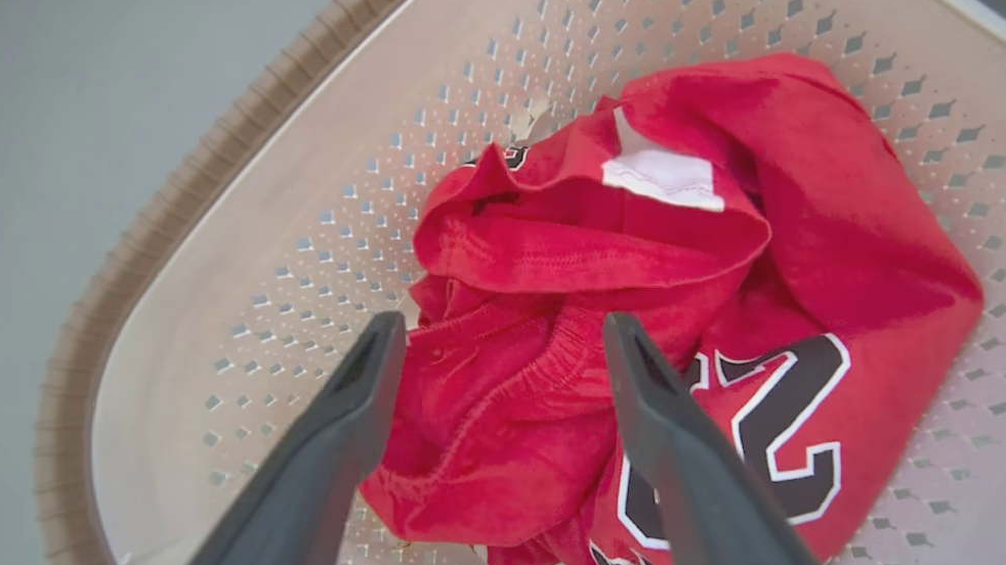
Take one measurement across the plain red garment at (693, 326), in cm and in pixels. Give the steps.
Actual size: about 19.8 cm
Edges: (424, 271), (945, 379)
Size in the image = sqrt((945 - 424)^2 + (379 - 271)^2) = 532 px
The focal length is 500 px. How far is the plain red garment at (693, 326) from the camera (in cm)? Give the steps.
Depth = focal length * actual size / size in the image = 500 * 19.8 / 532 = 18.6 cm
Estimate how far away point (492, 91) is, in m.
0.188
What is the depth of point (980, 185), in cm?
16.9
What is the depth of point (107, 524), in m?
0.117
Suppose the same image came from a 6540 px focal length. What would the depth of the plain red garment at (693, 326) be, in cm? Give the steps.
Depth = focal length * actual size / size in the image = 6540 * 19.8 / 532 = 243.4 cm
